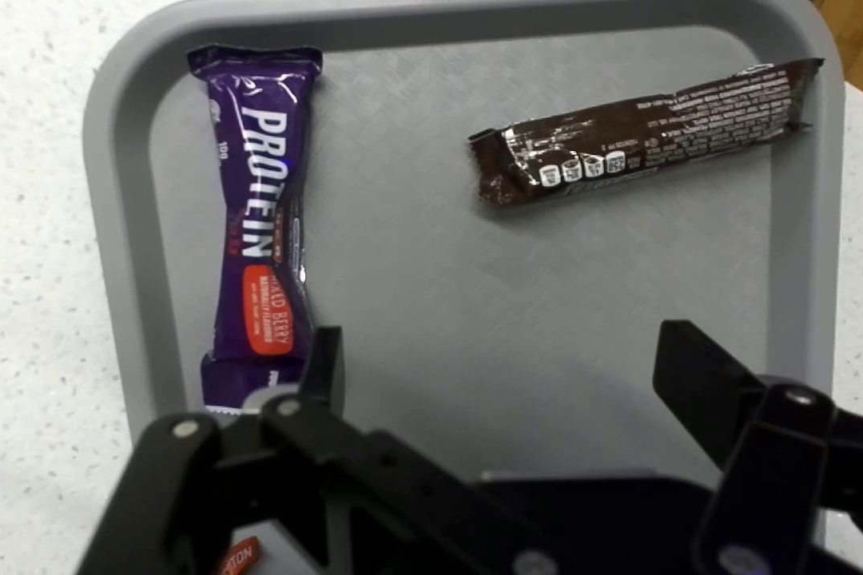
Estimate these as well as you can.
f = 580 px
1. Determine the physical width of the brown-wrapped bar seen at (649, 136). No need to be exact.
3 cm.
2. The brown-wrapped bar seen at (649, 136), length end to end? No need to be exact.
13 cm.
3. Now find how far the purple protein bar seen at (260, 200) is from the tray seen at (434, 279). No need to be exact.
8 cm.
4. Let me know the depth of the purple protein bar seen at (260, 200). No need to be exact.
22 cm.
